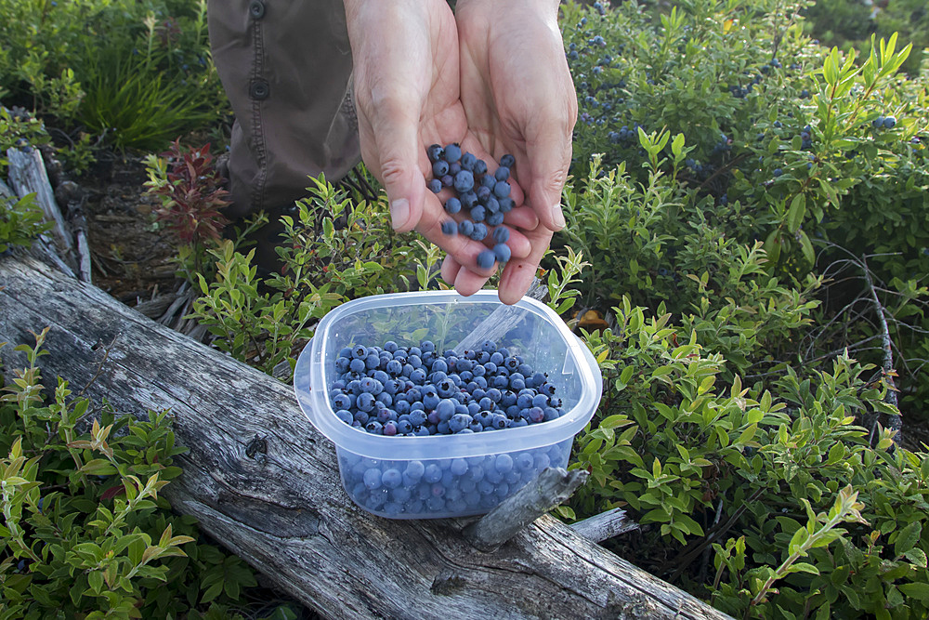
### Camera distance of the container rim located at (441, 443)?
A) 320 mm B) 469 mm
B) 469 mm

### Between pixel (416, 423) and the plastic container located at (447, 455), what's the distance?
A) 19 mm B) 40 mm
B) 40 mm

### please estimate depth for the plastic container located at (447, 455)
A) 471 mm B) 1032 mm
A) 471 mm

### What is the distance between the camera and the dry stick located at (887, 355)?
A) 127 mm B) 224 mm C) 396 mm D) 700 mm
D) 700 mm

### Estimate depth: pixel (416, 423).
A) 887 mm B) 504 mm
B) 504 mm

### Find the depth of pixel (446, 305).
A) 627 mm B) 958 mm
A) 627 mm

